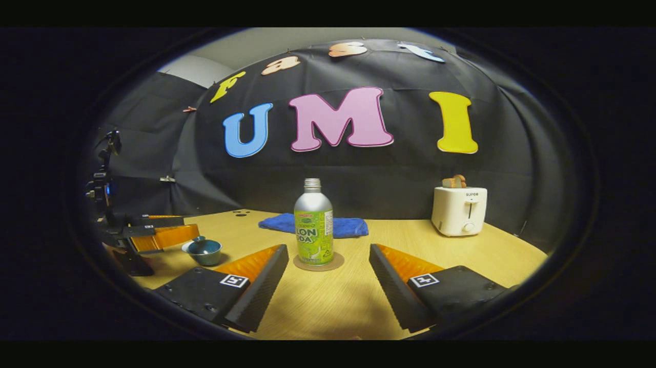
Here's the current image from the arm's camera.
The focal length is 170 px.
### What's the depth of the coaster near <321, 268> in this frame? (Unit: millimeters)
265

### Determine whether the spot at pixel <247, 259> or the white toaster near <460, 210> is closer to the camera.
spot at pixel <247, 259>

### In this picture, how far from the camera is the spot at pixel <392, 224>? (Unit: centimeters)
52.4

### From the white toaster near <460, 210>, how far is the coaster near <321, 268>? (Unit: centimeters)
37.8

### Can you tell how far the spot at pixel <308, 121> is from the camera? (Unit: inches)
21.3

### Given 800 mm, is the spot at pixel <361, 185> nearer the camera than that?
Yes

